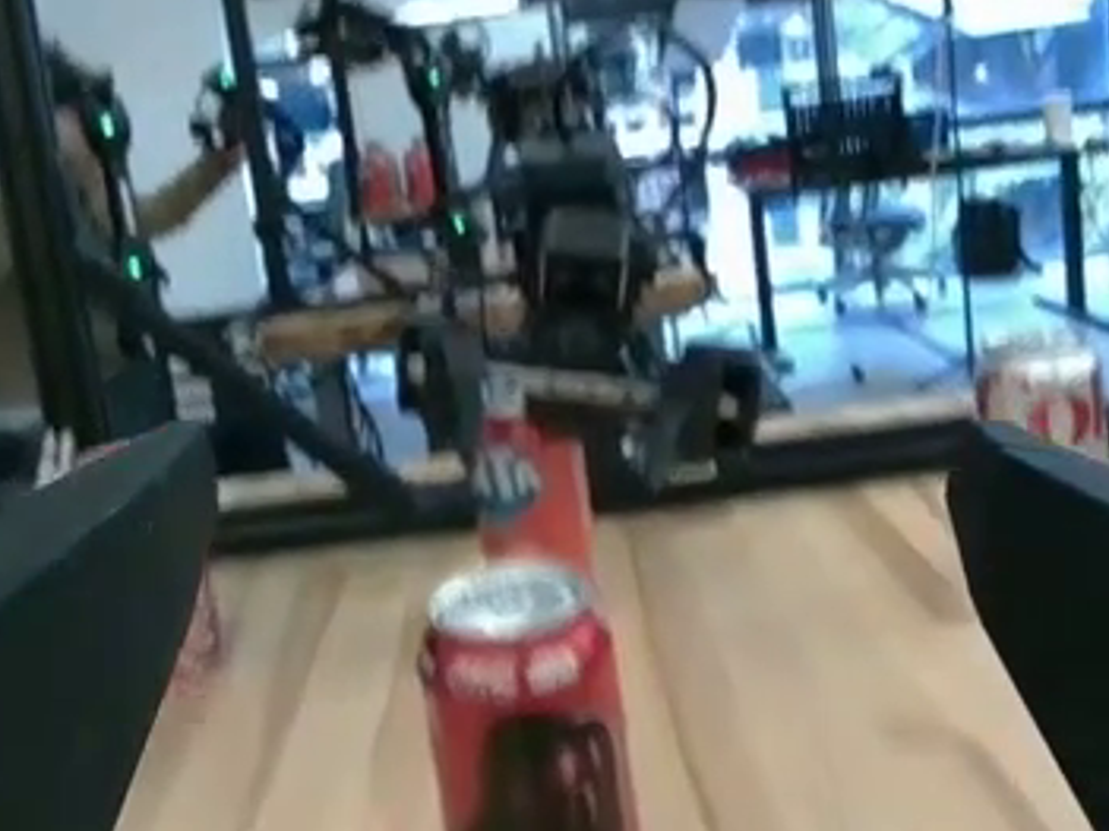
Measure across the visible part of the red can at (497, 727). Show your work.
Real size ≈ 6.1 cm
Edges: (432, 736), (620, 711)
Size in the image = sqrt((620 - 432)^2 + (736 - 711)^2) = 190 px
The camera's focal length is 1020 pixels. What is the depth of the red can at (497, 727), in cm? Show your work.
Depth = focal length * real size / size in the image = 1020 * 6.1 / 190 = 32.7 cm
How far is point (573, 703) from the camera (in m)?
0.317
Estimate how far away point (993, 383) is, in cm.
58.7
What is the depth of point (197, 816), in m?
0.475
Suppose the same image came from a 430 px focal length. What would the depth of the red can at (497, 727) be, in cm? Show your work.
Depth = focal length * real size / size in the image = 430 * 6.1 / 190 = 13.8 cm
